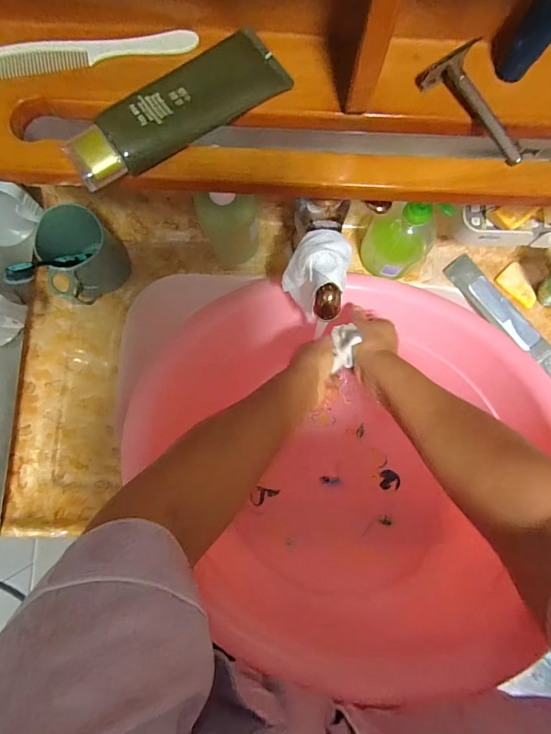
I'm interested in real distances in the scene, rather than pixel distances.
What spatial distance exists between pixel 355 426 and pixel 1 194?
0.56 m

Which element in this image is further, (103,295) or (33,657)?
(103,295)

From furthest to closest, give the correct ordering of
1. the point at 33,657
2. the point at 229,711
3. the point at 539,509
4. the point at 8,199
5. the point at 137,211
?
the point at 137,211 > the point at 8,199 > the point at 539,509 > the point at 229,711 > the point at 33,657

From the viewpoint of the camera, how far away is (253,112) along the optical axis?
0.28 m

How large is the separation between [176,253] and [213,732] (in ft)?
1.81

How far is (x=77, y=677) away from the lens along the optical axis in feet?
0.47

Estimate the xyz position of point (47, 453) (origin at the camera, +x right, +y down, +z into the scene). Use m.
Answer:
(-0.328, 0.124, 0.540)

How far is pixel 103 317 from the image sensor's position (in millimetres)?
567

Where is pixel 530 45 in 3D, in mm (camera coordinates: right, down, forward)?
(176, -221, 258)

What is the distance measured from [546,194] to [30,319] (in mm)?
604

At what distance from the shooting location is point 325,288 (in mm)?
396

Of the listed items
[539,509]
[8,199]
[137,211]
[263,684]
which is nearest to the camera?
[263,684]

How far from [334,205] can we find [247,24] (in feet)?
0.57

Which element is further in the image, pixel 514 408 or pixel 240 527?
pixel 240 527

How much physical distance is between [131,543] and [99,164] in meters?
0.24

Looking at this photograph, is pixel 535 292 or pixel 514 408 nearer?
pixel 514 408

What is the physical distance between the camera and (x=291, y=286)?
1.422 ft

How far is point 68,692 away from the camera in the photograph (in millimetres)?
139

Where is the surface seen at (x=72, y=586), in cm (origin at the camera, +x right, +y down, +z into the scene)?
(-9.7, 10.4, 17.8)

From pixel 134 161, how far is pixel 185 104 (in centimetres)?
5.5

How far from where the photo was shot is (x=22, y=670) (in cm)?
14.3

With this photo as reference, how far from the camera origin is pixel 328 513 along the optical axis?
1.719ft

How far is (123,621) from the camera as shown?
0.559ft
